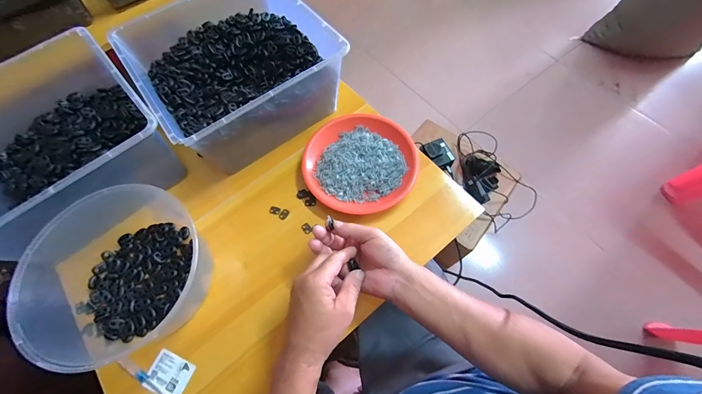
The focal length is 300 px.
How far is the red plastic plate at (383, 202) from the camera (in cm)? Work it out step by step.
Opposite edges: (300, 166), (418, 165)
Real size ≈ 20.4 cm
Size in pixels = √((418 − 300)² + (166 − 165)²) = 118 px
Distance from the camera = focal length × real size ÷ size in pixels = 300 × 20.4 ÷ 118 = 51.9 cm
